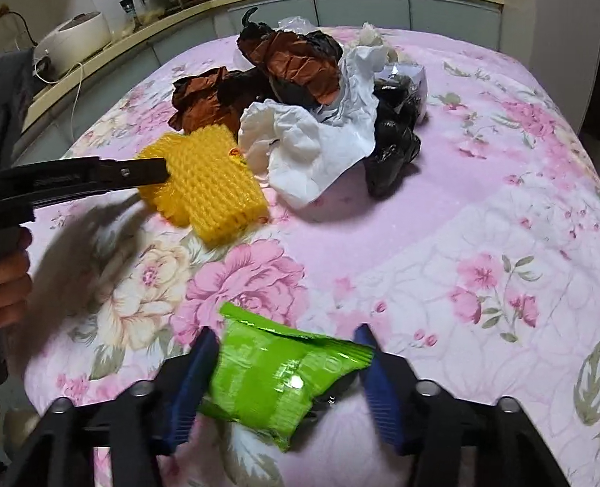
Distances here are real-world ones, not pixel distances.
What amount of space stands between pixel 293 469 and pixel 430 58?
42.0 centimetres

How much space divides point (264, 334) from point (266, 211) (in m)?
0.080

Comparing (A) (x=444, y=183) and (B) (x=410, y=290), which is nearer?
(B) (x=410, y=290)

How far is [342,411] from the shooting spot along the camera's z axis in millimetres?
99

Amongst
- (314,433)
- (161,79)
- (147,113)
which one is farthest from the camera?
(161,79)

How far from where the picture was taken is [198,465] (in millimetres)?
91

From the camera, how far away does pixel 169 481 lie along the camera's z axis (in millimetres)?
86

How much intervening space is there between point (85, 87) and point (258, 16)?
78.0 centimetres

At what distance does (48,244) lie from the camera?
0.650 ft

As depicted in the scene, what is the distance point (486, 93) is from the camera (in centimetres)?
22.9

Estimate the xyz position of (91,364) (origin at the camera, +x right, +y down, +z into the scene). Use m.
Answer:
(-0.117, 0.067, 0.124)

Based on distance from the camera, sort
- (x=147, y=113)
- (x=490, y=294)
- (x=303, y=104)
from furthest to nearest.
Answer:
(x=147, y=113) > (x=303, y=104) > (x=490, y=294)

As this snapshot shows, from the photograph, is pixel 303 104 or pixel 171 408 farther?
pixel 303 104

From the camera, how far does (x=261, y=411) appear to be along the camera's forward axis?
3.49 inches

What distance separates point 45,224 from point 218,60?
34.8cm

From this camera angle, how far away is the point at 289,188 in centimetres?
15.8

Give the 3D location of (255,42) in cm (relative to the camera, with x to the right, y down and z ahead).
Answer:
(-2.6, -12.6, 15.1)

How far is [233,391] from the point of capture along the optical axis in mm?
93

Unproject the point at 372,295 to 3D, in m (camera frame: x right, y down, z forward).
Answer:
(0.033, 0.023, 0.129)

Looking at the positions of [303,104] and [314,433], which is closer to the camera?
[314,433]

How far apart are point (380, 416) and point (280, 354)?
41 millimetres

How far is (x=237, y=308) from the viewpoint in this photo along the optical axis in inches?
4.55

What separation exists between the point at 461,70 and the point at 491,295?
29.6 cm
